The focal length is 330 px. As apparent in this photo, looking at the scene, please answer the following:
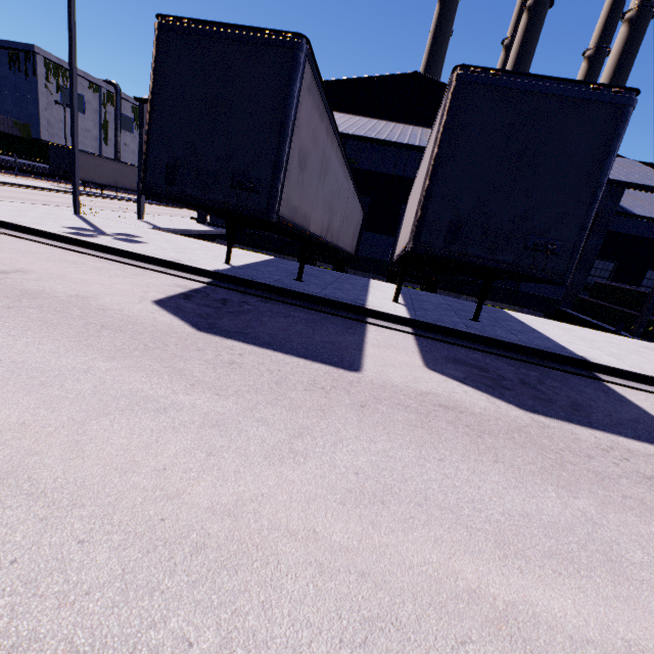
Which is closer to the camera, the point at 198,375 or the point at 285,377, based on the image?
the point at 198,375

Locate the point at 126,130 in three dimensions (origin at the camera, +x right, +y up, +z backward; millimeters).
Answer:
(-35942, 35210, -58531)

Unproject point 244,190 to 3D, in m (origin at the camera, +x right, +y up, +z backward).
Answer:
(-1.42, 2.36, -5.65)

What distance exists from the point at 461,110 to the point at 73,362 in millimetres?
6327

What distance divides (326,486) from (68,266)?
7.59m

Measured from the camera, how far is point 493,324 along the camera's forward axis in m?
8.98

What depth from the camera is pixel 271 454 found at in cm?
281

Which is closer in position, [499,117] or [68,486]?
[68,486]

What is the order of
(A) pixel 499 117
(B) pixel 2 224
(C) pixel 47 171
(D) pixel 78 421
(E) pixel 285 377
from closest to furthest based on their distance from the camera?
1. (D) pixel 78 421
2. (E) pixel 285 377
3. (A) pixel 499 117
4. (B) pixel 2 224
5. (C) pixel 47 171

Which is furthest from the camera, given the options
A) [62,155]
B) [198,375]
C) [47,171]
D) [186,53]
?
[47,171]

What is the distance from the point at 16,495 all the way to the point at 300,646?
1908mm

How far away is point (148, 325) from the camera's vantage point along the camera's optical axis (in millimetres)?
4891

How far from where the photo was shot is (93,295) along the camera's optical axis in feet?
18.5

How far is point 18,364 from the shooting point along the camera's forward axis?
3.31 meters

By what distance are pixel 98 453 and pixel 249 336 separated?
9.74 feet

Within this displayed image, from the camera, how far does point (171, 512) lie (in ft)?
6.93

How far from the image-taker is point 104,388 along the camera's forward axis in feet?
10.5

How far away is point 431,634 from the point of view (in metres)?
1.75

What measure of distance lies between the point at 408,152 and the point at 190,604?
847 inches

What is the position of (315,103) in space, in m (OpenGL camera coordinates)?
(-0.22, 4.27, -6.25)

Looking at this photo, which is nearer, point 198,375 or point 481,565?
point 481,565

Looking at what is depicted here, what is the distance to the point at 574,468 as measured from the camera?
3.53 m

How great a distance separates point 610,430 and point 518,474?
2.53 metres
